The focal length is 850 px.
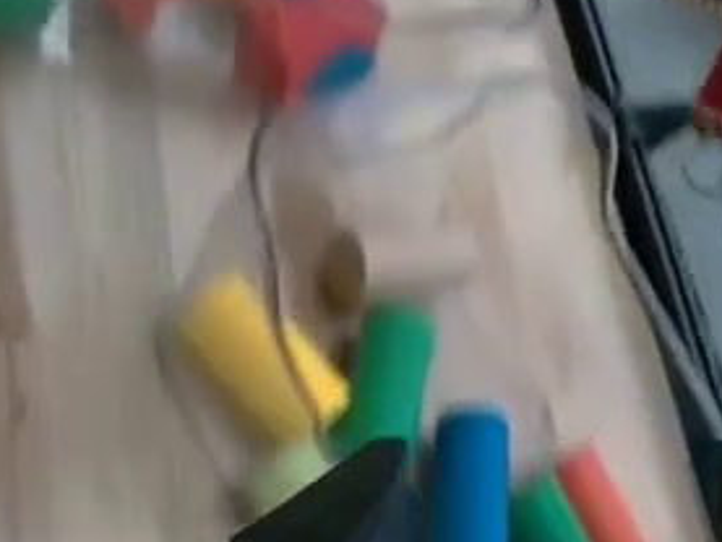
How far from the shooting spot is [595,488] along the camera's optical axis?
341 millimetres

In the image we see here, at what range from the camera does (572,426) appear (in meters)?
0.40

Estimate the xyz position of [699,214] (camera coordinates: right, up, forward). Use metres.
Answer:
(0.921, 0.155, 2.212)

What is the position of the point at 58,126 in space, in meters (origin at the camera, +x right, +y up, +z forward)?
(-0.107, 0.052, 0.333)

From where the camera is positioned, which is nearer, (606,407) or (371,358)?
(371,358)

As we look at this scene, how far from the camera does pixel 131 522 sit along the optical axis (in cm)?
28.0

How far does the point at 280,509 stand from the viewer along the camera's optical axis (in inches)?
3.32

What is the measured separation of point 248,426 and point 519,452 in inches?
5.07

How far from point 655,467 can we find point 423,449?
149 millimetres

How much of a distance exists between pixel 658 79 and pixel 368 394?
7.754 feet

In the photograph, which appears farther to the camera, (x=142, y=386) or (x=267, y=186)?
(x=267, y=186)

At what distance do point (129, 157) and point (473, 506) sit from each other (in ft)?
0.61

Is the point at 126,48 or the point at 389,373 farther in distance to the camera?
the point at 126,48

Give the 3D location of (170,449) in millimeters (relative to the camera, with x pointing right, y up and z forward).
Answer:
(-63, -61, 297)

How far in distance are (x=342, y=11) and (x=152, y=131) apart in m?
0.10

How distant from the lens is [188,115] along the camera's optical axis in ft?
1.20

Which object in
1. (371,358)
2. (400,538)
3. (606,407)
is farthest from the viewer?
(606,407)

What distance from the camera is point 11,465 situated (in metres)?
0.27

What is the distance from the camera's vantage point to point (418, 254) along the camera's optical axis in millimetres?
350

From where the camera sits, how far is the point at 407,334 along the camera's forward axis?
32.9 cm

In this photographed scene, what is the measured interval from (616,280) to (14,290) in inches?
12.15

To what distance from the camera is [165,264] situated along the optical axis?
329 millimetres

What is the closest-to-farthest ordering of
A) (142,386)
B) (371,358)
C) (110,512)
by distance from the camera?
1. (110,512)
2. (142,386)
3. (371,358)
